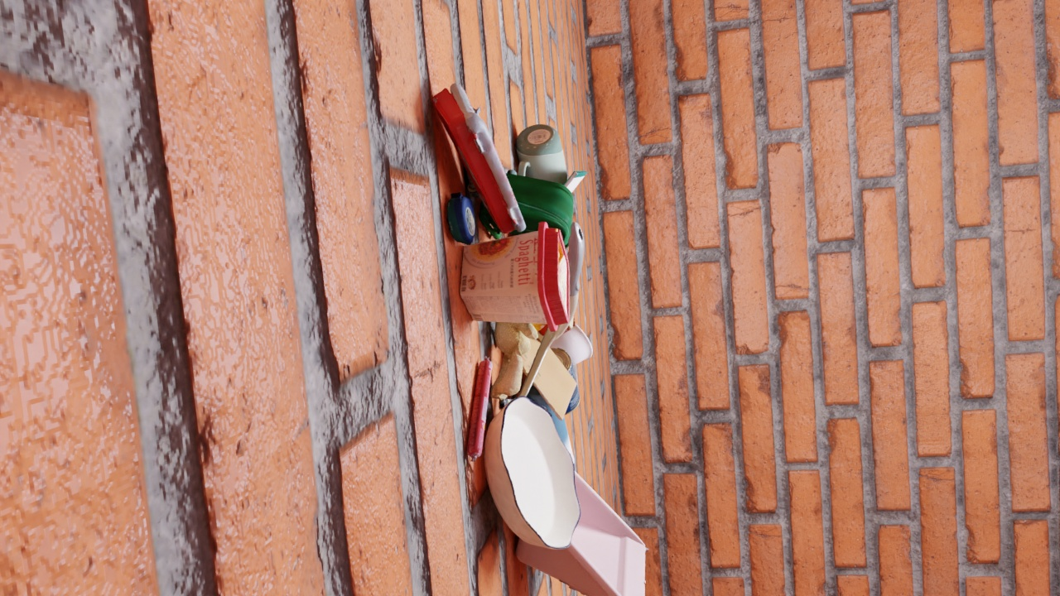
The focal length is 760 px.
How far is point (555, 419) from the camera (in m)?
1.273
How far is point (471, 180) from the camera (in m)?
0.970
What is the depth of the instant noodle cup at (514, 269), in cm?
95.6
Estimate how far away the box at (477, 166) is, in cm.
91.0
